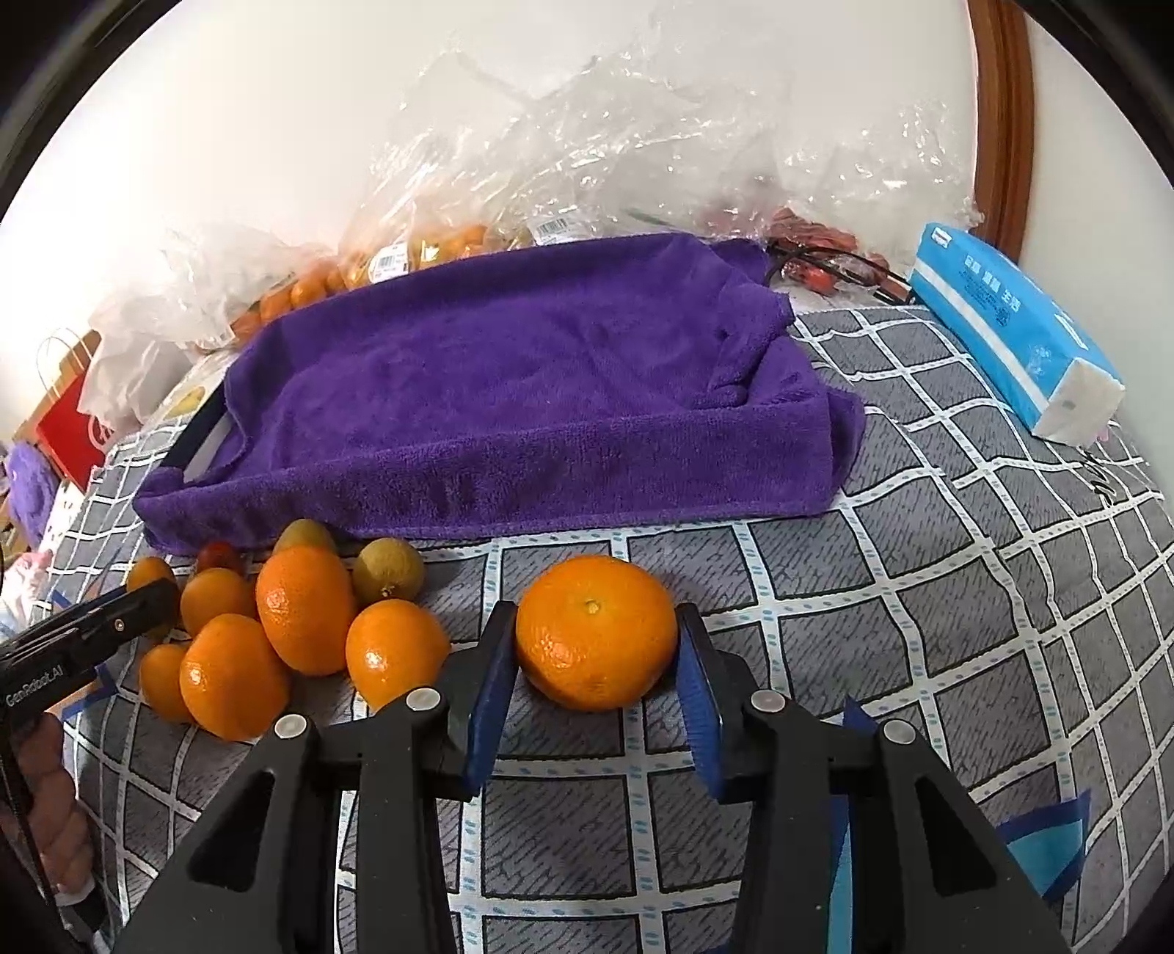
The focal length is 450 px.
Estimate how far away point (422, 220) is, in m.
0.33
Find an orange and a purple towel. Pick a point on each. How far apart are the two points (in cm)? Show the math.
Orange: at (596, 624), depth ≈ 10.0 cm
Purple towel: at (613, 382), depth ≈ 19.8 cm
Offset across the image ≈ 8.1 cm
Depth offset = 19.8 - 10.0 = 9.8 cm
Straight-line distance = √(offset across the image² + depth offset²) = √(8.1² + 9.8²) = 12.7 cm
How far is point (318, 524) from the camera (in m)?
0.14
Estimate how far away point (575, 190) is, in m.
0.28
